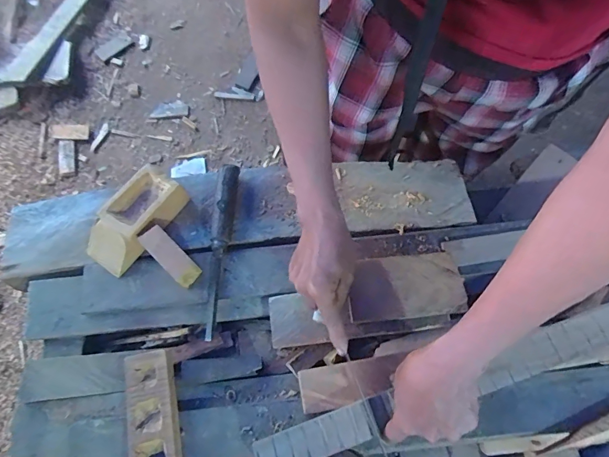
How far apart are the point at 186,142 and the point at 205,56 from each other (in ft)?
1.246

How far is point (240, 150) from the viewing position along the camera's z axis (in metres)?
1.388

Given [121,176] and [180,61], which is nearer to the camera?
[121,176]

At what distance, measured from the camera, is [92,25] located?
1.569 m

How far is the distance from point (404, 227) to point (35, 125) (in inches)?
57.35

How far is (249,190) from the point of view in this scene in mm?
587

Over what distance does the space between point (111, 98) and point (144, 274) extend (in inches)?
46.83

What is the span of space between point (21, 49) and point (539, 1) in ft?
5.805

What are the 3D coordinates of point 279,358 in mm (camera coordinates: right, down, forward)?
(-33, 174, 528)

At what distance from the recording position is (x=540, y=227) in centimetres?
29.6

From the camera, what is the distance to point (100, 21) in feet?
5.189

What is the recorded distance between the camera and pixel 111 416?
0.489m

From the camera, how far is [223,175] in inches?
22.25

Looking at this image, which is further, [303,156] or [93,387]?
[93,387]

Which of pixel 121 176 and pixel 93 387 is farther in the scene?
pixel 121 176

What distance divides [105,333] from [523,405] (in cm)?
55.3

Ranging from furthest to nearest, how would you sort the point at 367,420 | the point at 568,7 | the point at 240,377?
the point at 240,377, the point at 367,420, the point at 568,7

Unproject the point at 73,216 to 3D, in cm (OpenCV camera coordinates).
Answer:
(-34.4, -1.7, 58.1)

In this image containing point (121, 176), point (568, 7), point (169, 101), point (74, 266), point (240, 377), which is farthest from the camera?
point (169, 101)

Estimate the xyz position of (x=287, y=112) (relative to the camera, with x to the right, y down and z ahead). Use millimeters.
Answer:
(-18, -123, 422)

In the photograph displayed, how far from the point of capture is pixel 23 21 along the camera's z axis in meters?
1.587

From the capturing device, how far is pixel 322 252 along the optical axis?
16.99 inches

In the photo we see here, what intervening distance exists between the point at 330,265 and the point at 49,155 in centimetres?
138.9
